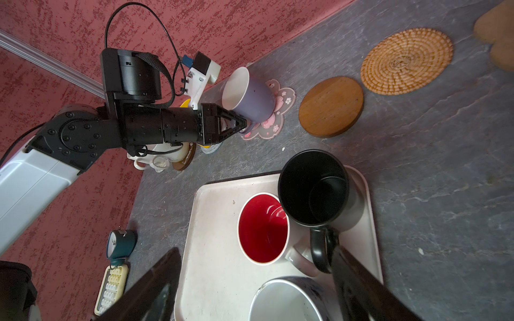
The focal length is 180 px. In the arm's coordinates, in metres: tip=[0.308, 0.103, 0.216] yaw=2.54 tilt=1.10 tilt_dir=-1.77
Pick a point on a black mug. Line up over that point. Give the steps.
Black mug: pixel (313, 189)
Going straight down, the gripper lands at: (348, 262)
Gap right in the image ≈ -0.026 m
Gap up in the image ≈ 0.095 m
Image right, in the arm's axes = (cos(yaw), sin(yaw)) = (cos(2.54), sin(2.54)) = (-0.824, 0.566)
Image up, in the arm's axes = (-sin(yaw), cos(yaw)) = (-0.566, -0.824)
Move = gap right × image right + gap up × image up = -0.026 × (-0.824, 0.566) + 0.095 × (-0.566, -0.824) = (-0.032, -0.093) m
Target = tip + move = (0.308, 0.103) + (-0.032, -0.093) = (0.276, 0.010) m
Distance to move = √((-0.032)² + (-0.093)²) = 0.098 m
Already lined up (within 0.02 m)? 0.098 ≥ 0.02, so no
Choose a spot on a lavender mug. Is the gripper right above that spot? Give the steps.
Lavender mug: pixel (250, 95)
Going straight down, the gripper lands at: (348, 262)
Gap right in the image ≈ -0.088 m
Gap up in the image ≈ 0.256 m
Image right, in the arm's axes = (cos(yaw), sin(yaw)) = (cos(2.54), sin(2.54)) = (-0.824, 0.566)
Image up, in the arm's axes = (-sin(yaw), cos(yaw)) = (-0.566, -0.824)
Move = gap right × image right + gap up × image up = -0.088 × (-0.824, 0.566) + 0.256 × (-0.566, -0.824) = (-0.072, -0.261) m
Target = tip + move = (0.308, 0.103) + (-0.072, -0.261) = (0.236, -0.158) m
Distance to move = √((-0.072)² + (-0.261)²) = 0.271 m
Lined up (within 0.02 m)? 0.271 ≥ 0.02, so no
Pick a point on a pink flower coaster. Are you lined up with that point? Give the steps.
Pink flower coaster: pixel (280, 111)
Going straight down, the gripper lands at: (348, 262)
Gap right in the image ≈ -0.072 m
Gap up in the image ≈ 0.272 m
Image right, in the arm's axes = (cos(yaw), sin(yaw)) = (cos(2.54), sin(2.54)) = (-0.824, 0.566)
Image up, in the arm's axes = (-sin(yaw), cos(yaw)) = (-0.566, -0.824)
Move = gap right × image right + gap up × image up = -0.072 × (-0.824, 0.566) + 0.272 × (-0.566, -0.824) = (-0.095, -0.265) m
Target = tip + move = (0.308, 0.103) + (-0.095, -0.265) = (0.213, -0.162) m
Distance to move = √((-0.095)² + (-0.265)²) = 0.282 m
Lined up (within 0.02 m)? 0.282 ≥ 0.02, so no
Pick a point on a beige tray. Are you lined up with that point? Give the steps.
Beige tray: pixel (217, 278)
Going straight down, the gripper lands at: (348, 262)
Gap right in the image ≈ -0.242 m
Gap up in the image ≈ -0.027 m
Image right, in the arm's axes = (cos(yaw), sin(yaw)) = (cos(2.54), sin(2.54)) = (-0.824, 0.566)
Image up, in the arm's axes = (-sin(yaw), cos(yaw)) = (-0.566, -0.824)
Move = gap right × image right + gap up × image up = -0.242 × (-0.824, 0.566) + (-0.027) × (-0.566, -0.824) = (0.215, -0.115) m
Target = tip + move = (0.308, 0.103) + (0.215, -0.115) = (0.523, -0.012) m
Distance to move = √(0.215² + (-0.115)²) = 0.244 m
Lined up (within 0.02 m)? 0.244 ≥ 0.02, so no
